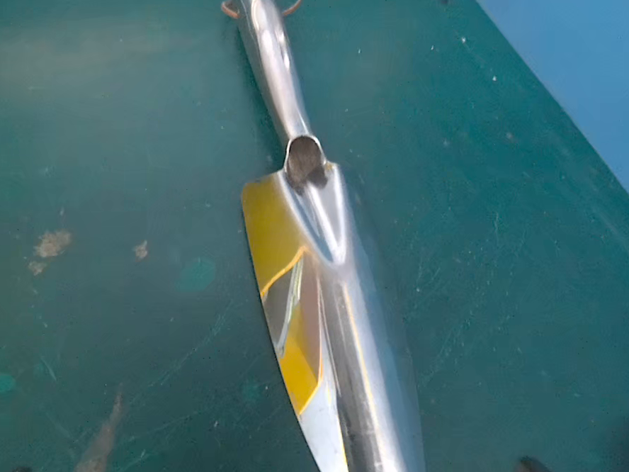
> I want to know how far pixel (442, 315) is from pixel (589, 399). In mm, please. Leave out the unit.
67
> distance from camera to pixel (185, 273)? In mm, please. Leave out the unit.
217
> Is the metal trowel at (338, 341) less than 400 mm out from the lens?
yes
> Please compare pixel (26, 451) and pixel (188, 304) and say which is nearer to the camera.
pixel (26, 451)
> Tell me the distance from the viewpoint to pixel (552, 165). In mm, please. Leave out the unit.
286
> Could you estimate how far pixel (442, 315) is from the camera? In mm, please. Leave out the unit.
228
